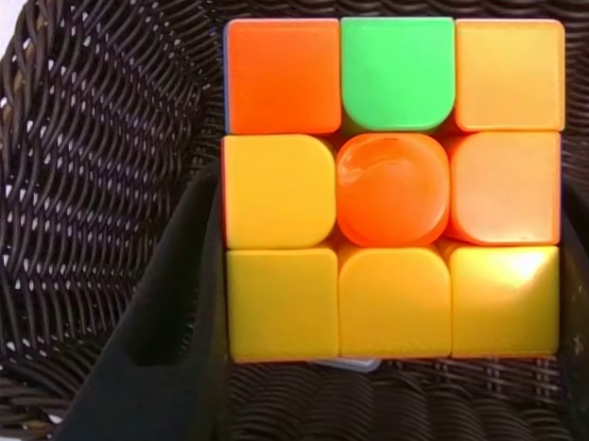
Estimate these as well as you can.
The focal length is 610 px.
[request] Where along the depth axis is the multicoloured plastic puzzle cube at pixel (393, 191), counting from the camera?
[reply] 11.0 centimeters
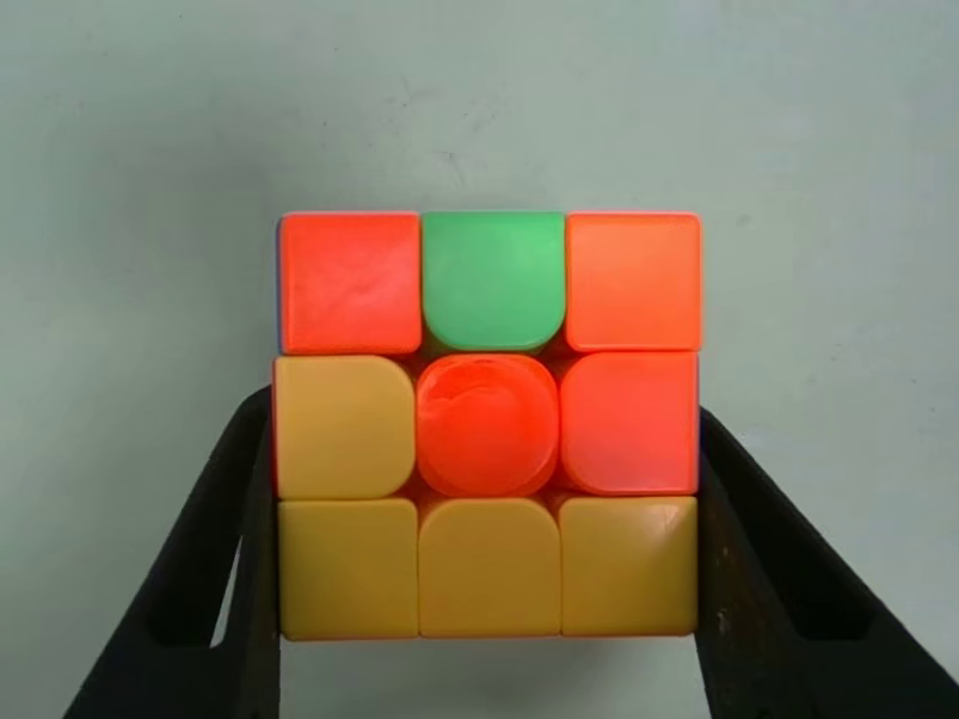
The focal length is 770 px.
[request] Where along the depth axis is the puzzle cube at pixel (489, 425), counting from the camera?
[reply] 11.1 centimeters
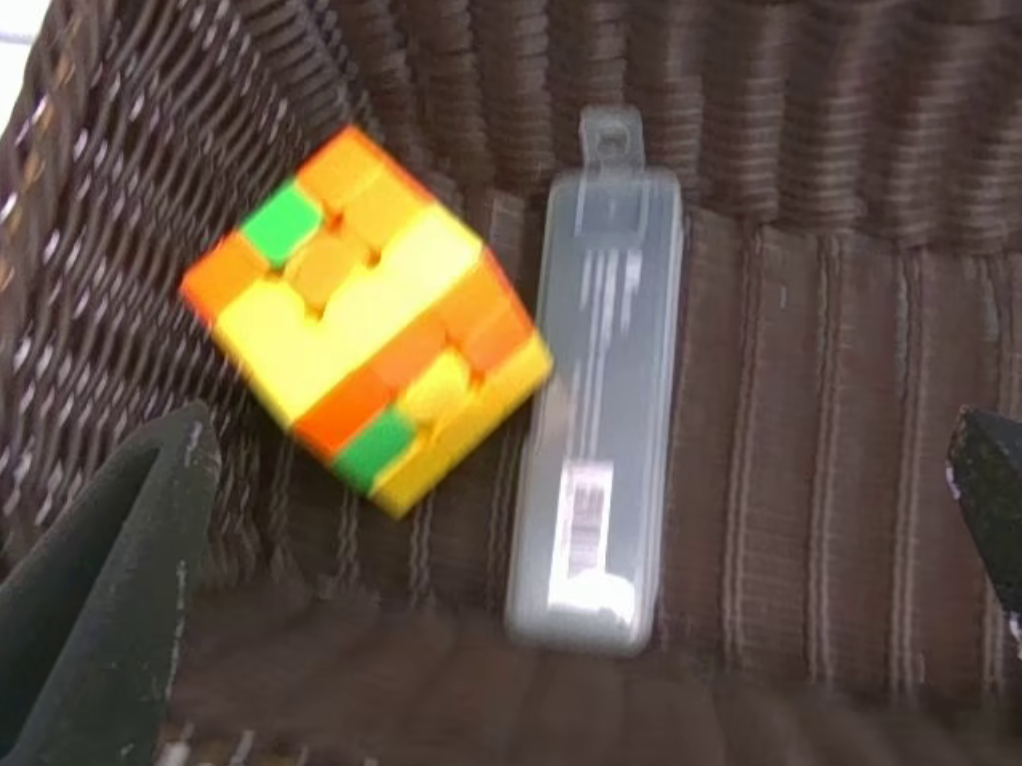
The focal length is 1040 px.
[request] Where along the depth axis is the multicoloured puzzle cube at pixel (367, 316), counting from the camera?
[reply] 22.8 centimeters
